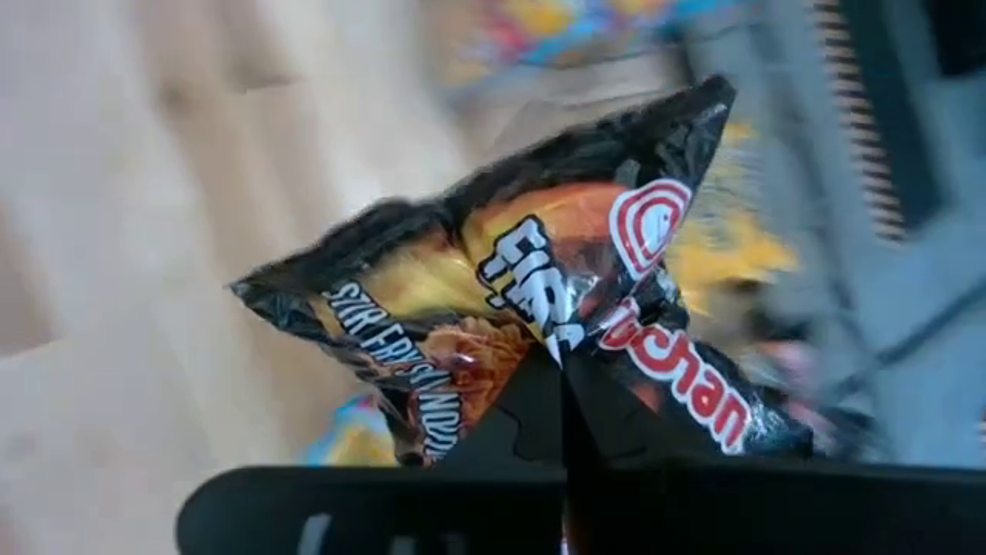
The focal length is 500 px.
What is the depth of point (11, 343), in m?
0.263
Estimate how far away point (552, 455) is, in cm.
5.9
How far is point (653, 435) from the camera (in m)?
0.066
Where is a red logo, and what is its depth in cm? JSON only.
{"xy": [649, 208], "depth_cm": 10.5}
